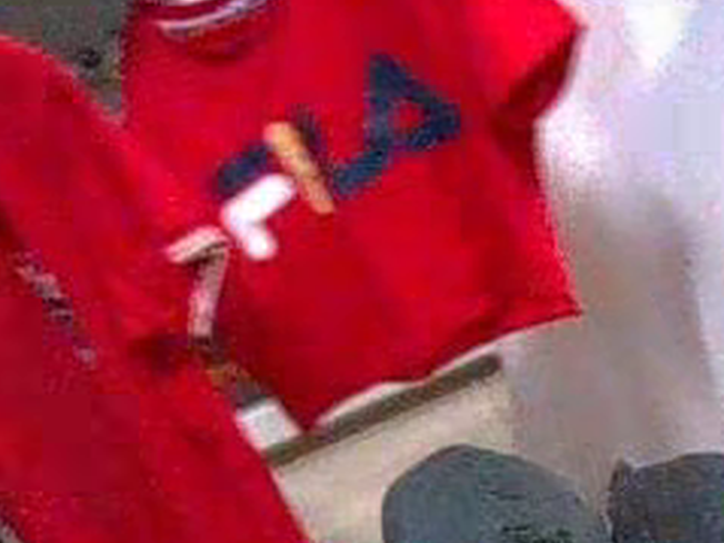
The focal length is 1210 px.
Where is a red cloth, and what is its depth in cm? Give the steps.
Location: (383, 34)
Opposite edges: (153, 215), (573, 41)
Apparent span = sqrt((573 - 153)^2 + (215 - 41)^2) = 455 px
Actual span: about 31.0 cm
Depth = focal length * actual span / apparent span = 1210 * 31.0 / 455 = 82.4 cm
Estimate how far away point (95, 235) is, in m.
0.842
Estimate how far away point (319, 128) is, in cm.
94.0
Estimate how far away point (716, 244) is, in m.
1.037
